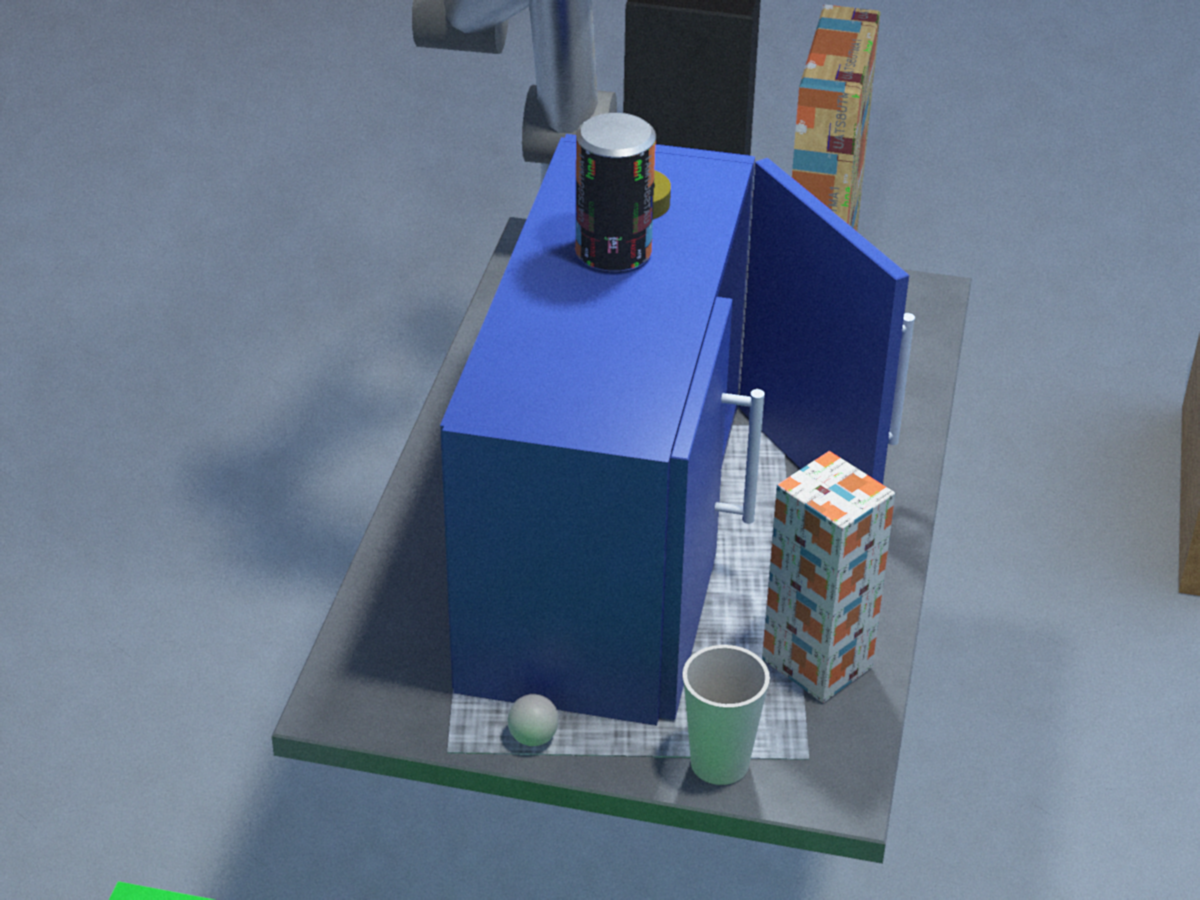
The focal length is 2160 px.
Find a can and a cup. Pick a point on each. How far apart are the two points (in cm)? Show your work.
Can: pixel (614, 192), depth: about 178.0 cm
Cup: pixel (723, 710), depth: about 170.8 cm
Offset across the image: about 42.8 cm
Depth offset = 178.0 - 170.8 = 7.2 cm
Total distance = sqrt(offset across the image^2 + depth offset^2) = sqrt(42.8^2 + 7.2^2) = 43.4 cm
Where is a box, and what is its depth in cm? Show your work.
Position in the image: (826, 575)
Edge pixels: (769, 569), (882, 584)
Size in pixels = sqrt((882 - 769)^2 + (584 - 569)^2) = 114 px
Actual size: about 9.5 cm
Depth = focal length * actual size / size in pixels = 2160 * 9.5 / 114 = 180.0 cm
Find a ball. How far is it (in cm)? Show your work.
Position in the image: (533, 720)
Edge pixels: (533, 694), (533, 745)
Size in pixels = 745 - 694 = 51 px
Actual size: about 4.2 cm
Depth = focal length * actual size / size in pixels = 2160 * 4.2 / 51 = 177.9 cm
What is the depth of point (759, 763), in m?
1.800
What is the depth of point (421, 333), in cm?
363.1
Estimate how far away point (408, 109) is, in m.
4.193
